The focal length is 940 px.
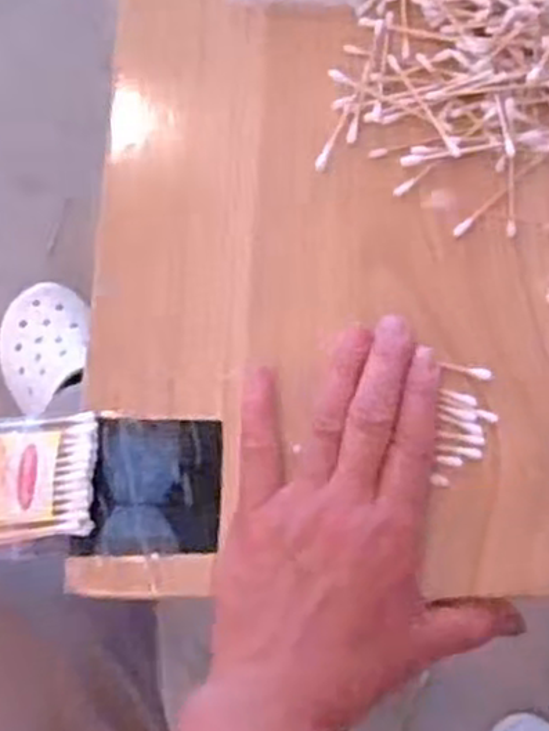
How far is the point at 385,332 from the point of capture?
0.45 metres

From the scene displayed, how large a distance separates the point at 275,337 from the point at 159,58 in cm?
16.8

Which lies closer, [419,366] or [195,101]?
[419,366]

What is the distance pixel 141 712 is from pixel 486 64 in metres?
0.37

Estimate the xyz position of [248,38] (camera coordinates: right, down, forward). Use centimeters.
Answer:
(-1.5, -18.2, 50.8)

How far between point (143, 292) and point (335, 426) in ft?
0.39

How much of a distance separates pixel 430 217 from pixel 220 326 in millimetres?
120

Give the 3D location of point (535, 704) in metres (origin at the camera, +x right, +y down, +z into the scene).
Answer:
(0.237, 0.304, 0.883)

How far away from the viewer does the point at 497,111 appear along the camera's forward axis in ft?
1.55

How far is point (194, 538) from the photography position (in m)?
0.44

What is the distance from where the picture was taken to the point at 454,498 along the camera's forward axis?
1.419 ft

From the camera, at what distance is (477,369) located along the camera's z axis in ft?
1.46

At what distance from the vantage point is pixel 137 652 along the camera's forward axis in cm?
49.3

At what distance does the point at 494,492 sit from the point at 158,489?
0.15 m

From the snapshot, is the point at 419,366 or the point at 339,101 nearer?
the point at 419,366

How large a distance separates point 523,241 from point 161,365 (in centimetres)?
19.0

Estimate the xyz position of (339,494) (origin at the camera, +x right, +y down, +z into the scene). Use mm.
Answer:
(28, 54, 412)

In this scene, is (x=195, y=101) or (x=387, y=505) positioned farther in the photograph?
(x=195, y=101)

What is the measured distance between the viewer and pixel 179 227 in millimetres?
469

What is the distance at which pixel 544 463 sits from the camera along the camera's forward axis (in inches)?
17.19

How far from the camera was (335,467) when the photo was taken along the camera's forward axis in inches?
16.36
